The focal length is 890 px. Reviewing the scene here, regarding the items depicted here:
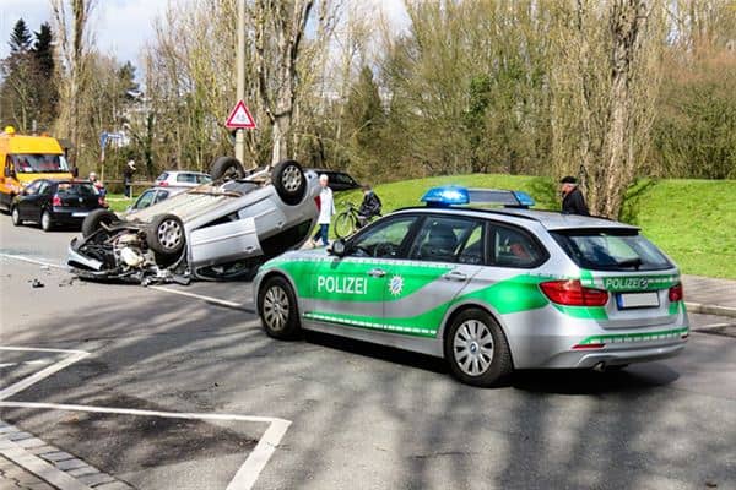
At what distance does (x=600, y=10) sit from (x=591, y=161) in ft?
10.7

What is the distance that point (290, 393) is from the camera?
699 centimetres

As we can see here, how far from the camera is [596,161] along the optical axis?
19.0 metres

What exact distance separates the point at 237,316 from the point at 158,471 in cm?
601

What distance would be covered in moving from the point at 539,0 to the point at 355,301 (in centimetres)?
2795

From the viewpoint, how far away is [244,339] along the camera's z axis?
30.8ft

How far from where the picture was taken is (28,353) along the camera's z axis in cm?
845

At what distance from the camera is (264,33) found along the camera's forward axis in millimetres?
27078

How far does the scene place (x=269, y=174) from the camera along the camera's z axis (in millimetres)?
15039

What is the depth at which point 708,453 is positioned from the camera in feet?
18.4

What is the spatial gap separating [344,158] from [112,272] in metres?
28.2

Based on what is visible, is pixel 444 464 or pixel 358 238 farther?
pixel 358 238

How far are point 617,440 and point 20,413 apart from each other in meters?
4.11

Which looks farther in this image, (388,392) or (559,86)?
(559,86)

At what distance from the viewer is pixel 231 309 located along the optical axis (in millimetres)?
11609

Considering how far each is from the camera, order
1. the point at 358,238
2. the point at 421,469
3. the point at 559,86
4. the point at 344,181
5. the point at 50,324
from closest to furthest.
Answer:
the point at 421,469, the point at 358,238, the point at 50,324, the point at 559,86, the point at 344,181

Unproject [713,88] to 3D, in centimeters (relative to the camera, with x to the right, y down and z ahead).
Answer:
(950, -430, 2445)

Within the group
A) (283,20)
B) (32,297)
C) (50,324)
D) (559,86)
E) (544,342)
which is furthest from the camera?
(283,20)

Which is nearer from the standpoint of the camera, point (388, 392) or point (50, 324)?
point (388, 392)

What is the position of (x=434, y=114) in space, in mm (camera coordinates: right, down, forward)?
(2648, -5174, 35188)

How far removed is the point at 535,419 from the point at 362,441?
1394 millimetres

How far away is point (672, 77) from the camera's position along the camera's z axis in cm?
2555

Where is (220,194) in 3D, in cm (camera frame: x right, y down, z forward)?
(-243, -84, 1462)
